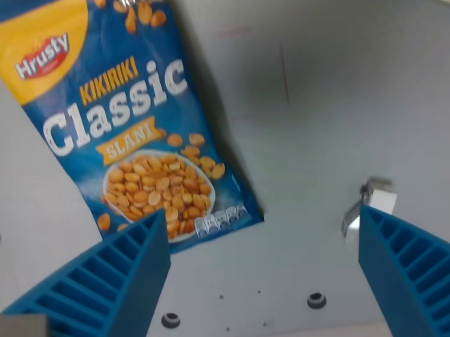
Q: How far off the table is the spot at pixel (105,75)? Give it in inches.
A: 1.3in
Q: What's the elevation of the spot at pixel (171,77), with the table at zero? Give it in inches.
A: 1.5in
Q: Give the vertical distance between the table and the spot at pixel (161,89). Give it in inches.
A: 1.5in
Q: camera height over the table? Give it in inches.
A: 15.0in
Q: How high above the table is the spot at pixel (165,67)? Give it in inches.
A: 1.5in
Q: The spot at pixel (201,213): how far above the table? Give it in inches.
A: 0.9in
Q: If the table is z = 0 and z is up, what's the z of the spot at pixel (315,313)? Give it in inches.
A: 0.0in
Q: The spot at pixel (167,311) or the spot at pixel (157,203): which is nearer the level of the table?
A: the spot at pixel (167,311)
